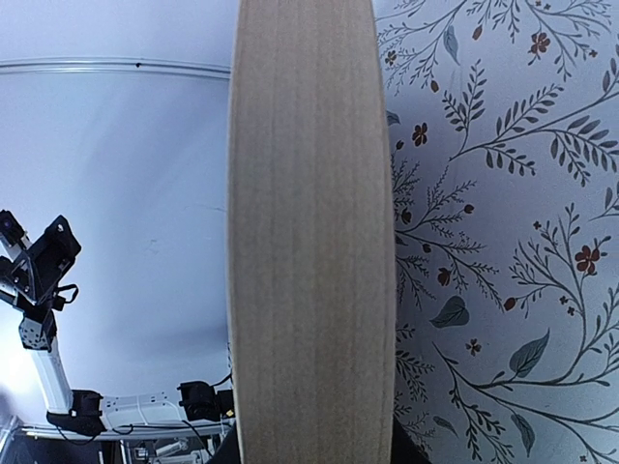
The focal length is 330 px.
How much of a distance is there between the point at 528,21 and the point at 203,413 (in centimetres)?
79.5

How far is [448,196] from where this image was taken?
7.78 inches

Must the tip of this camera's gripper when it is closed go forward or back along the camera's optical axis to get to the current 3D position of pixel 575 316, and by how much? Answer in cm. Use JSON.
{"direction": "forward", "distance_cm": 2.3}

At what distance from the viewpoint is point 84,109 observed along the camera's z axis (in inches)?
25.27

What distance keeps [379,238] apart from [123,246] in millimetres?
825

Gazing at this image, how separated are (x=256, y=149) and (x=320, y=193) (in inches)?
0.51

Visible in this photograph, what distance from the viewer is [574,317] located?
4.60 inches

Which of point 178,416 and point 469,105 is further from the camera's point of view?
point 178,416

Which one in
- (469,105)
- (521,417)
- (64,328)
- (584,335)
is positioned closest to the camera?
(584,335)

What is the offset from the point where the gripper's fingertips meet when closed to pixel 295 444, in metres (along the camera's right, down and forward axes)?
(-0.004, -0.013, -0.041)

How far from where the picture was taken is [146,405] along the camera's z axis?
58.6cm

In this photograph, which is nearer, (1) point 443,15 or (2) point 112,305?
(1) point 443,15

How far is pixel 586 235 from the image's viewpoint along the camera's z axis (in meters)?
0.11

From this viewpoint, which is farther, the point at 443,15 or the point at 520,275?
the point at 443,15

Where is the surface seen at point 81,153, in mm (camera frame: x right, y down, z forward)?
(-560, -189, 655)

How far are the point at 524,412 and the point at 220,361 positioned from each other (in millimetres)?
871

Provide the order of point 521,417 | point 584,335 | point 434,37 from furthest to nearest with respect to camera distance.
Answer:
point 434,37 → point 521,417 → point 584,335

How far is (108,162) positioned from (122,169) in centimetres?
4.0

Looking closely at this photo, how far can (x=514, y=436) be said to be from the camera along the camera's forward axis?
0.14 metres

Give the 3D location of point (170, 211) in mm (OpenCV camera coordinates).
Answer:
(-350, -48, 771)

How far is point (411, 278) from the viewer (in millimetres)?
228

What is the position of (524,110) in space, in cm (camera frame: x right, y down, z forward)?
(11.3, -6.4, 14.2)

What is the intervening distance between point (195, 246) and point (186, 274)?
0.246ft

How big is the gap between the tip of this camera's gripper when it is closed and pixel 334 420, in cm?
4.4

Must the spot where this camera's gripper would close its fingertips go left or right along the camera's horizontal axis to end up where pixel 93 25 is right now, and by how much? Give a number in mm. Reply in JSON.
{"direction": "left", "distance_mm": 430}

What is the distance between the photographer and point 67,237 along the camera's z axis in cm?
39.9

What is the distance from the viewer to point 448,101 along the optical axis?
0.19 meters
